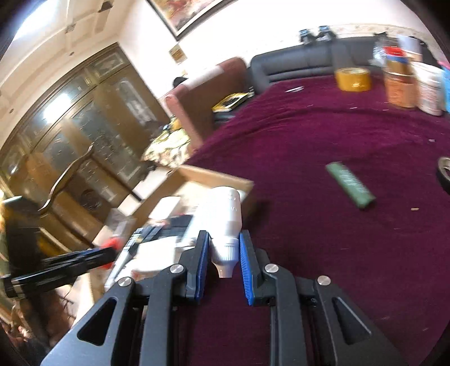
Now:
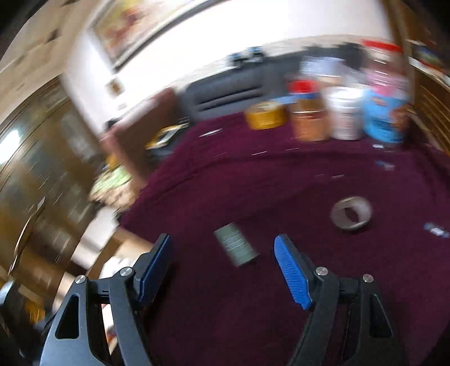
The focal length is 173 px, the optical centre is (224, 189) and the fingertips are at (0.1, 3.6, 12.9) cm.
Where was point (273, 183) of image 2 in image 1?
[374, 132]
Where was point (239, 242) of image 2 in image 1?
[353, 181]
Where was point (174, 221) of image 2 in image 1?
[261, 159]
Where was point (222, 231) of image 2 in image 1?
[333, 166]
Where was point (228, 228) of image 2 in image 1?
[337, 165]
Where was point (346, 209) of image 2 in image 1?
[445, 169]
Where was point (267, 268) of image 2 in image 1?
[391, 210]
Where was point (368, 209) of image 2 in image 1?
out of view
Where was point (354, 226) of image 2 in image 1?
out of view
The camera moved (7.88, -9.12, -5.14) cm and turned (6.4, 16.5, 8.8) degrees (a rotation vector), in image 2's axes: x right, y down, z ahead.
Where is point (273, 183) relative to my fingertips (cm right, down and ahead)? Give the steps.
Same point in image 1: (374, 132)
Lens distortion: too large to triangulate
Depth by eye ≈ 32.7 cm
Right of the camera ≈ 9.6 cm
Down from the camera ≈ -1.2 cm
From the fingertips = (right, down, depth) − fingertips = (9.6, -1.2, 32.7) − (0.1, 3.6, 12.9) = (9.5, -4.8, 19.8) cm
Between the fingers? no
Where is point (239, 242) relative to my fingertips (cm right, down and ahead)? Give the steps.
Same point in image 1: (353, 181)
Lens distortion: too large to triangulate
Depth by eye ≈ 26.5 cm
Right of the camera ≈ 2.4 cm
Down from the camera ≈ 8.4 cm
From the fingertips = (right, down, depth) − fingertips = (2.4, 8.4, 26.5) − (0.1, 3.6, 12.9) = (2.3, 4.8, 13.6) cm
Between the fingers? no
